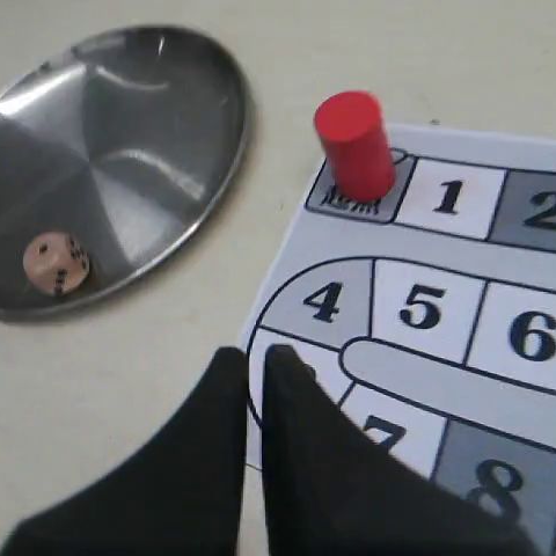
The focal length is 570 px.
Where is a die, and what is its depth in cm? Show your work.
Position in the image: (57, 263)
Endpoints: (32, 240), (78, 286)
Apparent span = √((78 − 32)² + (286 − 240)²) = 65 px
Actual span ≈ 3.8 cm
Distance = focal length × actual span ÷ apparent span = 570 × 3.8 ÷ 65 = 33.3 cm
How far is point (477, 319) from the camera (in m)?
0.275
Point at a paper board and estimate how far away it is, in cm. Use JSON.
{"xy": [423, 191], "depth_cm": 32.5}
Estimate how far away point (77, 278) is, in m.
0.346
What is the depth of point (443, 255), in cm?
29.9
